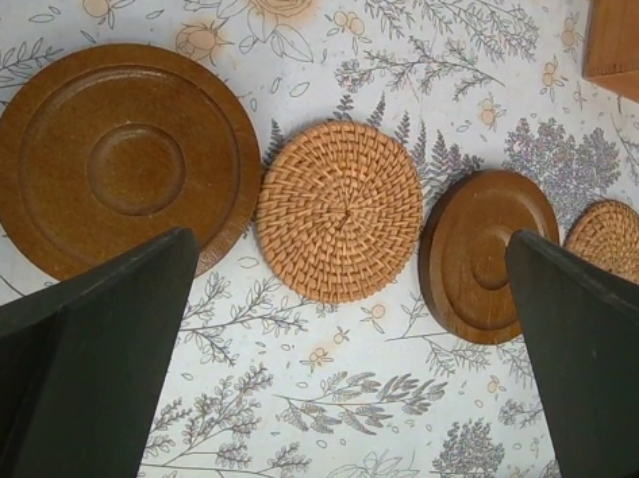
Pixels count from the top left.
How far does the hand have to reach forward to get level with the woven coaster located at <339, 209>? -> The woven coaster located at <339, 209>: 8.2 cm.
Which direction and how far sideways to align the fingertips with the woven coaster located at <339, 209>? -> 0.8 cm left to line up with the woven coaster located at <339, 209>.
